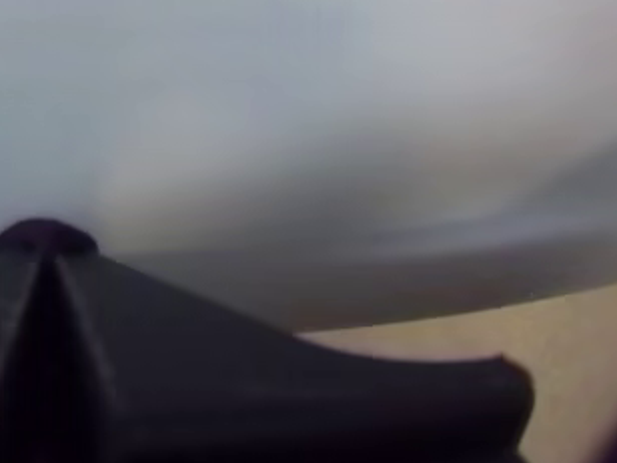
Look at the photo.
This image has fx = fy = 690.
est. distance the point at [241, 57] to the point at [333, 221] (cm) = 12.5
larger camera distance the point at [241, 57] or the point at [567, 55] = point at [567, 55]
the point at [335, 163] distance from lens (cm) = 28.1
